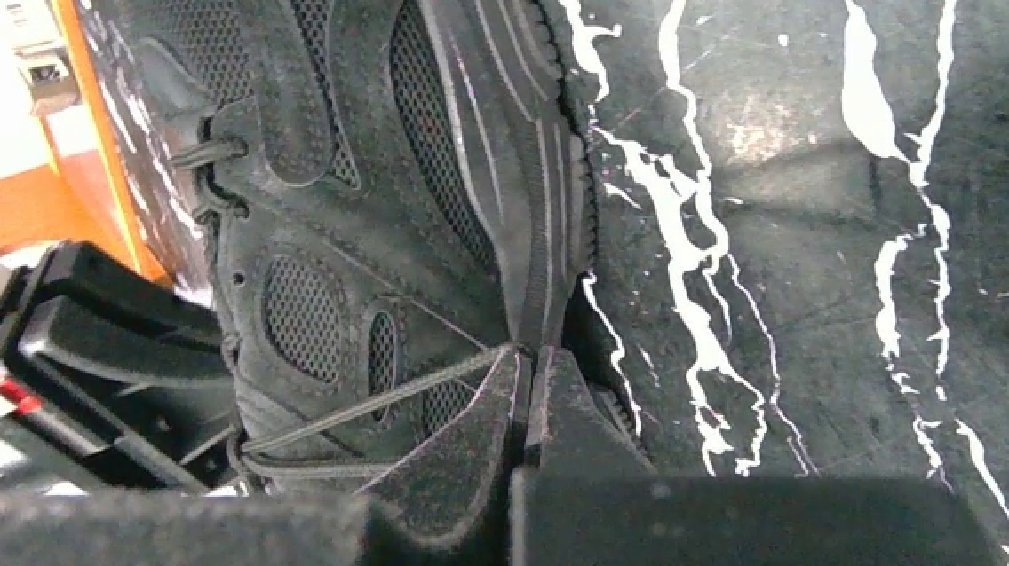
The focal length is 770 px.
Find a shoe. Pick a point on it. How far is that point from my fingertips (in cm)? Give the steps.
Where the fingertips would meet: pixel (535, 365), depth ~ 14.9 cm
Shoe: pixel (333, 25), depth ~ 16.9 cm
Forward = object depth - fingertip depth = 16.9 - 14.9 = 2.0 cm
Right of the fingertips ~ -4.6 cm
Down from the fingertips ~ -7.2 cm
Distance = sqrt(forward**2 + right**2 + down**2) = sqrt(2.0**2 + (-4.6)**2 + (-7.2)**2) = 8.8 cm
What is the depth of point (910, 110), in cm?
13.2
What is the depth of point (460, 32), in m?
0.18
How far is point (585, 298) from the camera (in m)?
0.23
